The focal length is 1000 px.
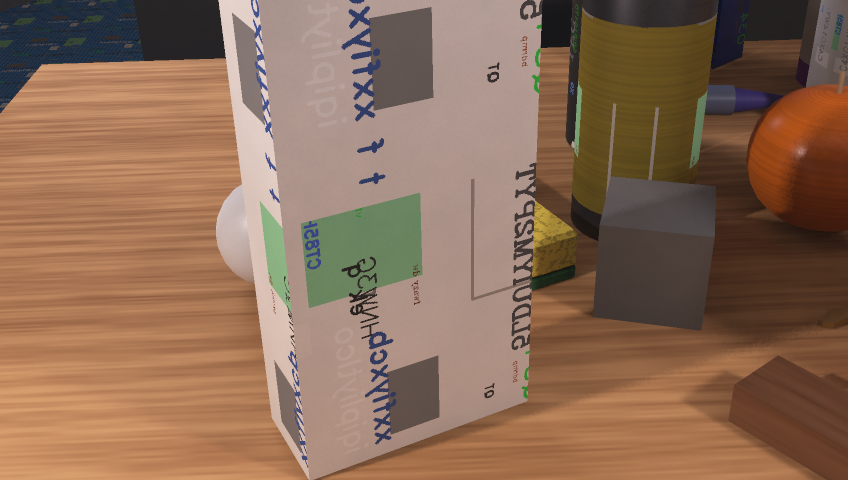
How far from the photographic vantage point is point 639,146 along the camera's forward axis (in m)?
0.454

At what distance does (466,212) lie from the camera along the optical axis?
1.073 feet

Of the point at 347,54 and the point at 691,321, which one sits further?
the point at 691,321

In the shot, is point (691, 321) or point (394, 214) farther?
point (691, 321)

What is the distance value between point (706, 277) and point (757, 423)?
7.0 cm

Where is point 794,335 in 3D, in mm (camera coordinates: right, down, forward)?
(154, 40, 416)

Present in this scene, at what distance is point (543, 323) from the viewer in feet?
1.403

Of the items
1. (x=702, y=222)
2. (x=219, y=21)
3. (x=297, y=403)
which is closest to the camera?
(x=297, y=403)

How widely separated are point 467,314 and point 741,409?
108 millimetres

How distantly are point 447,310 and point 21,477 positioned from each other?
0.162 meters

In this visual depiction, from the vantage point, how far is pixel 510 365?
1.210 feet

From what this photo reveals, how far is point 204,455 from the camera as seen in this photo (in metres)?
0.361

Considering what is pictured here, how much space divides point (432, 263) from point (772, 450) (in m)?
0.141

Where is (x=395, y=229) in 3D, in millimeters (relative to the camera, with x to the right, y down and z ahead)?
(-9, -3, 317)

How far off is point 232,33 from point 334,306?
90 millimetres

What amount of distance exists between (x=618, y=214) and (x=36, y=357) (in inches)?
9.78

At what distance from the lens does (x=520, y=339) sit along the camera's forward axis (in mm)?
365

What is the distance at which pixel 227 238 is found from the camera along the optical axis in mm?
432

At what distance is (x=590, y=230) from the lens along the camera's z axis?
0.488m

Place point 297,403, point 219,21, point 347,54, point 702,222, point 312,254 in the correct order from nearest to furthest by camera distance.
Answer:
1. point 347,54
2. point 312,254
3. point 297,403
4. point 702,222
5. point 219,21

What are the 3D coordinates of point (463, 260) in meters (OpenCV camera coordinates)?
(0.013, 0.007, 0.336)

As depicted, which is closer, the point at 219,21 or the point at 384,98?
the point at 384,98

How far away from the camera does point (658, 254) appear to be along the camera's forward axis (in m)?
0.408
